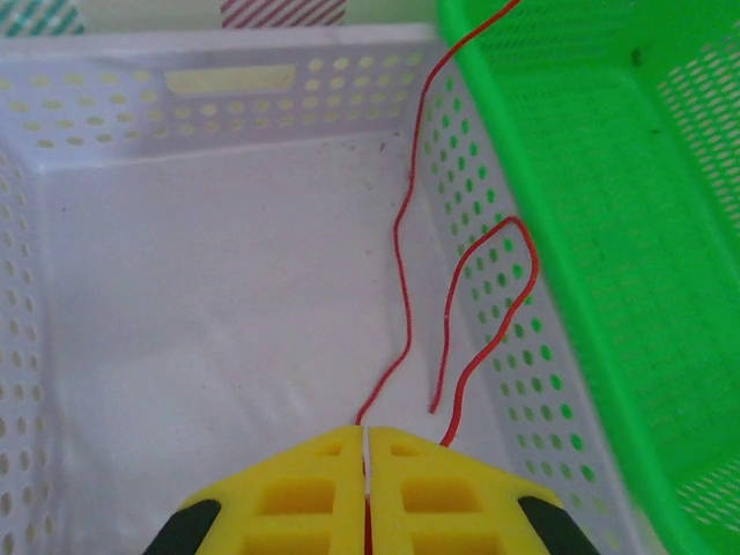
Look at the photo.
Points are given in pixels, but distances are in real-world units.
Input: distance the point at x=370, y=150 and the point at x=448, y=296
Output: 11.4 cm
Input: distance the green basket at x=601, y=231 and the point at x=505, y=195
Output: 14.6 cm
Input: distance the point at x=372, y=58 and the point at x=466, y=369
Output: 19.1 cm
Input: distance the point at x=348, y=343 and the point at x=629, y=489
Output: 15.6 cm
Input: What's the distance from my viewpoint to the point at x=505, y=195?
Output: 23.4 cm
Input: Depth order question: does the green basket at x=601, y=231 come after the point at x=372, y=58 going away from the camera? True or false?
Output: true
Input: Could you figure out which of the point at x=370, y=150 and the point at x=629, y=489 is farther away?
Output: the point at x=370, y=150
